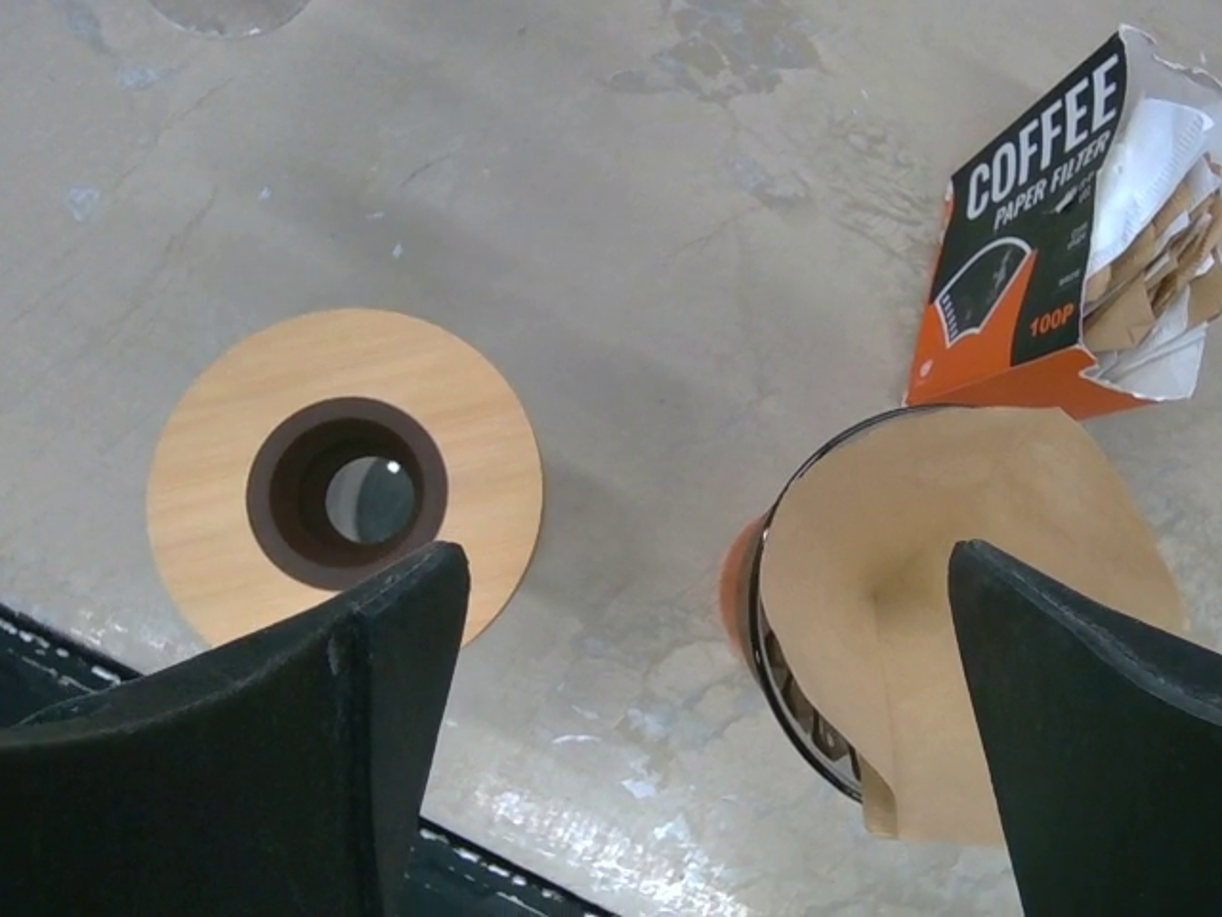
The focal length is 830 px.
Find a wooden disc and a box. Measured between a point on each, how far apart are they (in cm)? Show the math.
Wooden disc: pixel (348, 371), depth ≈ 26.3 cm
Box: pixel (1079, 285), depth ≈ 30.2 cm
Offset in the image plane ≈ 25.2 cm
Depth offset = 30.2 − 26.3 = 3.9 cm
Total distance = √(offset in the image plane² + depth offset²) = √(25.2² + 3.9²) = 25.5 cm
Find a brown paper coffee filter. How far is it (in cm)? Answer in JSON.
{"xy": [995, 476], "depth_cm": 23.1}
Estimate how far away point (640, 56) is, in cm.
44.1
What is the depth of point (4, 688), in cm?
36.5
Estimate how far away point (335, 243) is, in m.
0.410
